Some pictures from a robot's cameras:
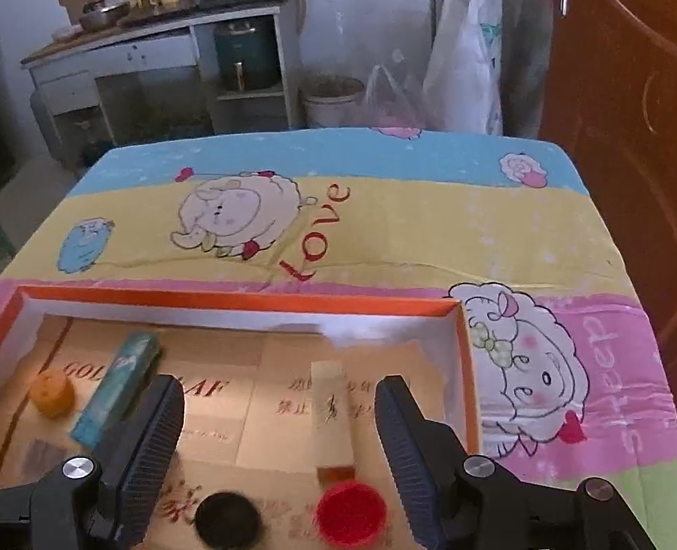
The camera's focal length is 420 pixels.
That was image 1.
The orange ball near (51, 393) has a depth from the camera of 0.20 meters.
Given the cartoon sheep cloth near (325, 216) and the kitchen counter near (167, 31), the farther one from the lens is the kitchen counter.
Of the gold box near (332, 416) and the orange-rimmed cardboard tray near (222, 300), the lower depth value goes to the gold box.
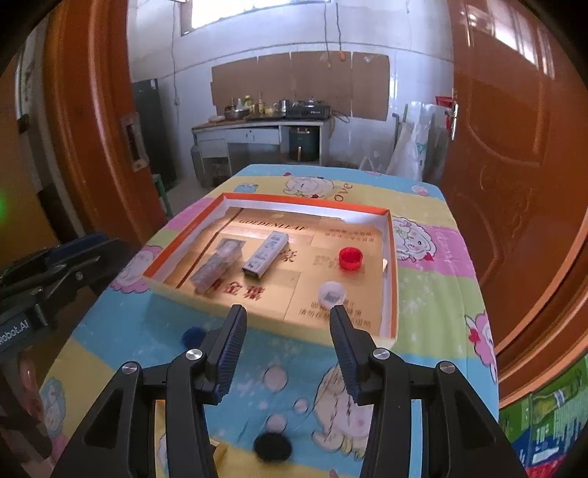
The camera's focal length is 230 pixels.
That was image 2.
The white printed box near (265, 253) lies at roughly 0.29 meters from the camera.
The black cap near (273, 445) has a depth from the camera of 0.13 meters.
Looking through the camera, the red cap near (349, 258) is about 0.28 meters away.
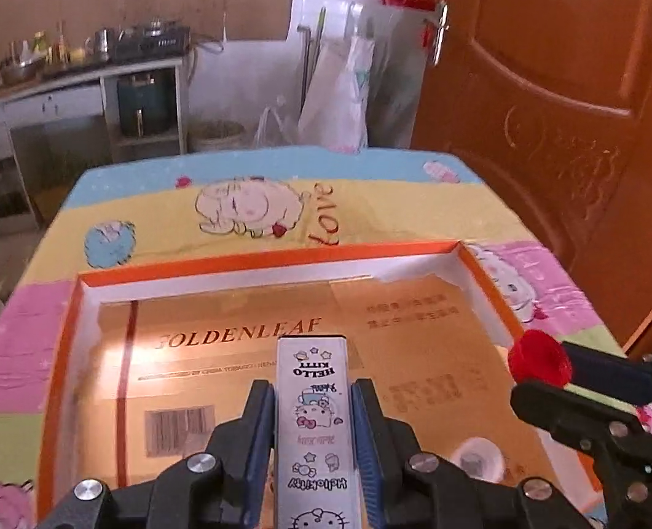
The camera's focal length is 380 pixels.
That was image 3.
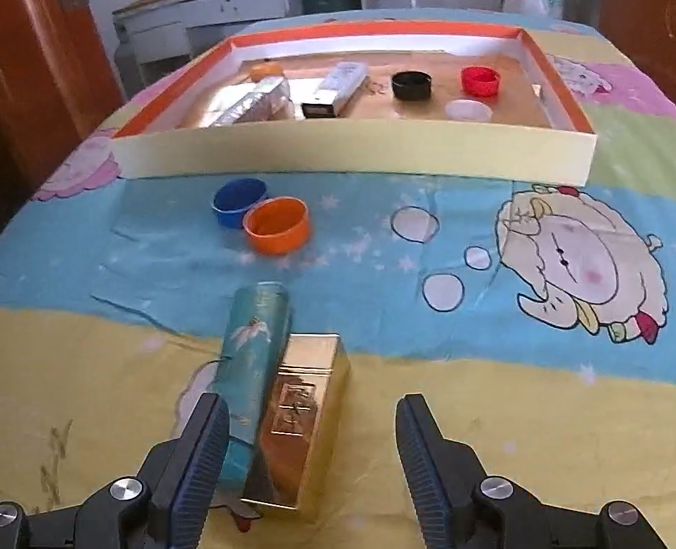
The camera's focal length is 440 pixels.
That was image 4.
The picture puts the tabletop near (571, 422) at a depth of 0.13 meters.
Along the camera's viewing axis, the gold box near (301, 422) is 0.12 meters out.
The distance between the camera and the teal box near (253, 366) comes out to 0.14 meters.
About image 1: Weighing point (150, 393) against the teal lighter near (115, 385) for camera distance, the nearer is point (150, 393).
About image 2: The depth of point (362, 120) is 1.71 meters.
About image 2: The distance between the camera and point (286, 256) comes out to 0.30 meters.
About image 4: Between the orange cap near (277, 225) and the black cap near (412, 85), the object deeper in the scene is the black cap.
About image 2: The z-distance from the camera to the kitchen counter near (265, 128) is 1.57 meters.
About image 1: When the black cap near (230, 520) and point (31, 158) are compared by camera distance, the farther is point (31, 158).
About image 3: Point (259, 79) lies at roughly 1.80 meters from the camera.
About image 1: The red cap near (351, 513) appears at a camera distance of 0.16 meters.
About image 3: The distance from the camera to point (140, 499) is 0.06 meters.
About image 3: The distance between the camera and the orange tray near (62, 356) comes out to 0.18 meters.
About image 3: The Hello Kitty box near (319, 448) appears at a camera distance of 0.10 meters.
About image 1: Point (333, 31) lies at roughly 1.69 meters from the camera.
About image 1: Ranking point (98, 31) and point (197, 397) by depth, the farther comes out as point (98, 31).
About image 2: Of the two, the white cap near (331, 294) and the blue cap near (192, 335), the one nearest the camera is the blue cap.
